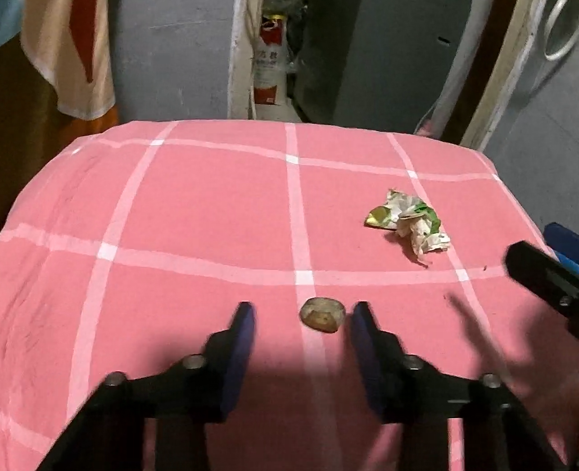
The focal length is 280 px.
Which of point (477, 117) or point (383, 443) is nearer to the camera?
point (383, 443)

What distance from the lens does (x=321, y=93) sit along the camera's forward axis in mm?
1026

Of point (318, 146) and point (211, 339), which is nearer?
point (211, 339)

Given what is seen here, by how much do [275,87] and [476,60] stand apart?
1015 millimetres

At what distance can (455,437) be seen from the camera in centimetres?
8.5

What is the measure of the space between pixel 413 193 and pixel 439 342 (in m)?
0.125

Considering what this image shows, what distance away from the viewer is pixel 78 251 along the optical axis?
11.5cm

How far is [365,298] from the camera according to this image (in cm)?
13.9

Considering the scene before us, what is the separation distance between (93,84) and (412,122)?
1.142 m

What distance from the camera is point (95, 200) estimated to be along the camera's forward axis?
0.138m

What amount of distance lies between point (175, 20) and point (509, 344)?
2.015 feet

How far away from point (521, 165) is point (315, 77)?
89.2 centimetres

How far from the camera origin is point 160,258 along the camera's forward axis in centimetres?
13.0

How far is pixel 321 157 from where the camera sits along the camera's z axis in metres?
0.216

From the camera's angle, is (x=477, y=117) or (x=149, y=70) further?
(x=477, y=117)

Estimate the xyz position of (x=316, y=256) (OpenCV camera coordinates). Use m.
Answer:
(0.015, 0.012, 0.154)

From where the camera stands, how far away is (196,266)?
0.133 metres

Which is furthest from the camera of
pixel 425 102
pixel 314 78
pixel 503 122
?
pixel 314 78

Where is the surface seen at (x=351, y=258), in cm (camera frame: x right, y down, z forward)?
(3.6, 1.3, 15.6)

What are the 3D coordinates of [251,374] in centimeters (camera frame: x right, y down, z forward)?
(-1.6, 5.8, 10.5)

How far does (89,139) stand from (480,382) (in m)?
0.305

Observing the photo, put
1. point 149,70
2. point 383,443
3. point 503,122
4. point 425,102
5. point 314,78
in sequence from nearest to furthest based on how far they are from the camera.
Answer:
point 383,443 < point 149,70 < point 503,122 < point 425,102 < point 314,78

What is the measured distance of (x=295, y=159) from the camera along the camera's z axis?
0.682 feet
